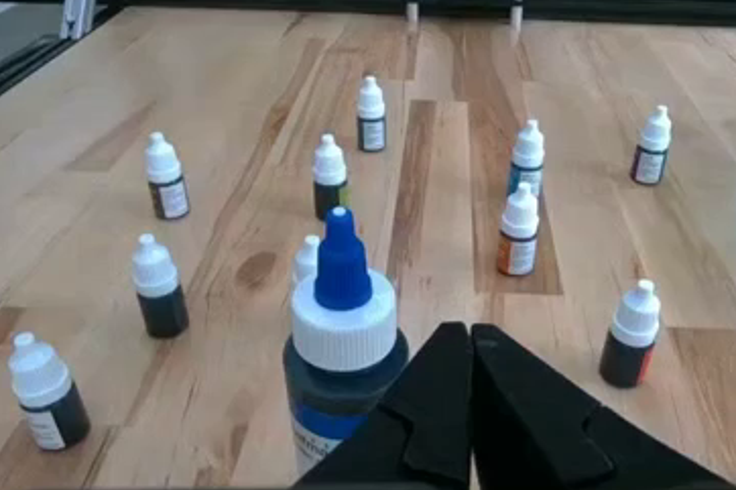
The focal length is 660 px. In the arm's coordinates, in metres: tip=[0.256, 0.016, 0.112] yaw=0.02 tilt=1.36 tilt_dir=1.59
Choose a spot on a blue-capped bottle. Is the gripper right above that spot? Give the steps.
Blue-capped bottle: at (348, 348)
Going straight down, the gripper lands: below the image
Gap right in the image ≈ -0.026 m
Gap up in the image ≈ 0.044 m
Image right, in the arm's axes = (cos(yaw), sin(yaw)) = (cos(0.02), sin(0.02)) = (1.000, 0.020)
Image up, in the arm's axes = (-sin(yaw), cos(yaw)) = (-0.020, 1.000)
Move = gap right × image right + gap up × image up = -0.026 × (1.000, 0.020) + 0.044 × (-0.020, 1.000) = (-0.027, 0.043) m
Goal = tip + move = (0.256, 0.016) + (-0.027, 0.043) = (0.229, 0.059) m
Length of the move = √((-0.027)² + 0.043²) = 0.051 m
Lined up (within 0.02 m)? 0.051 ≥ 0.02, so no
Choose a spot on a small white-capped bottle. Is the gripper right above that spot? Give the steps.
Small white-capped bottle: at (167, 186)
Going straight down, the gripper lands: below the image
Gap right in the image ≈ -0.143 m
Gap up in the image ≈ 0.237 m
Image right, in the arm's axes = (cos(yaw), sin(yaw)) = (cos(0.02), sin(0.02)) = (1.000, 0.020)
Image up, in the arm's axes = (-sin(yaw), cos(yaw)) = (-0.020, 1.000)
Move = gap right × image right + gap up × image up = -0.143 × (1.000, 0.020) + 0.237 × (-0.020, 1.000) = (-0.148, 0.234) m
Goal = tip + move = (0.256, 0.016) + (-0.148, 0.234) = (0.108, 0.250) m
Length of the move = √((-0.148)² + 0.234²) = 0.277 m
Lined up (within 0.02 m)? 0.277 ≥ 0.02, so no
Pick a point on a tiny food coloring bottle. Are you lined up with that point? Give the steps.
Tiny food coloring bottle: at (45, 389)
Going straight down, the gripper lands: below the image
Gap right in the image ≈ -0.139 m
Gap up in the image ≈ 0.085 m
Image right, in the arm's axes = (cos(yaw), sin(yaw)) = (cos(0.02), sin(0.02)) = (1.000, 0.020)
Image up, in the arm's axes = (-sin(yaw), cos(yaw)) = (-0.020, 1.000)
Move = gap right × image right + gap up × image up = -0.139 × (1.000, 0.020) + 0.085 × (-0.020, 1.000) = (-0.141, 0.082) m
Goal = tip + move = (0.256, 0.016) + (-0.141, 0.082) = (0.115, 0.098) m
Length of the move = √((-0.141)² + 0.082²) = 0.163 m
Lined up (within 0.02 m)? 0.163 ≥ 0.02, so no
